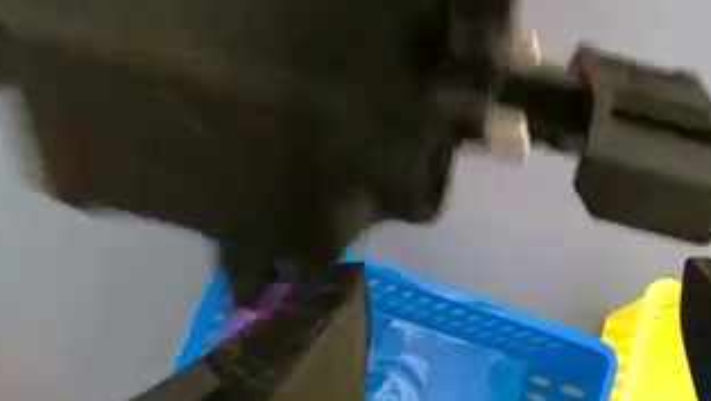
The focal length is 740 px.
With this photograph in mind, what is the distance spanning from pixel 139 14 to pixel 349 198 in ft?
0.11

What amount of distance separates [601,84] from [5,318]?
24.9 centimetres

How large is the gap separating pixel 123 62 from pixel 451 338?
250mm

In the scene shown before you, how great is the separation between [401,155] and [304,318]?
24 mm

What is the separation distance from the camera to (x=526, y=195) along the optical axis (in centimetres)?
33.3

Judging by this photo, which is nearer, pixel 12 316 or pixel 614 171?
pixel 614 171

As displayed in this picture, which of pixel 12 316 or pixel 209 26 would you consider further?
pixel 12 316

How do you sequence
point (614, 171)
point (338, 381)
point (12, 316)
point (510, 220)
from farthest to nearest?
point (510, 220), point (12, 316), point (614, 171), point (338, 381)

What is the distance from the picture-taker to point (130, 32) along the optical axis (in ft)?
0.29

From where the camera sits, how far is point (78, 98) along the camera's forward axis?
0.10m

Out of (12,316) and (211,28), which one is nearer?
(211,28)

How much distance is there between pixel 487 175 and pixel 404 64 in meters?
0.24

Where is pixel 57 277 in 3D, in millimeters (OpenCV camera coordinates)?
(-114, 30, 304)

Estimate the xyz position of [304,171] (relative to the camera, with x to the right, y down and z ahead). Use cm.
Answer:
(-0.6, -0.4, 9.8)

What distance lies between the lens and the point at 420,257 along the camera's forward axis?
32.3cm

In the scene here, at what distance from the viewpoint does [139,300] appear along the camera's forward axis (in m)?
0.31

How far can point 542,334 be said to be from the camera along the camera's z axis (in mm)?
273

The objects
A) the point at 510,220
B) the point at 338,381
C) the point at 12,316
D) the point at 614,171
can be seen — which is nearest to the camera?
the point at 338,381

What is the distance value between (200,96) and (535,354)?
0.779ft

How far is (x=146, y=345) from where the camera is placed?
0.30 metres

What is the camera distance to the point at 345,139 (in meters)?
0.09

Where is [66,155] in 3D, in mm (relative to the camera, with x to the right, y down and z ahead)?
(-38, -6, 103)

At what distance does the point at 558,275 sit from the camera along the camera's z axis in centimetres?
33.0
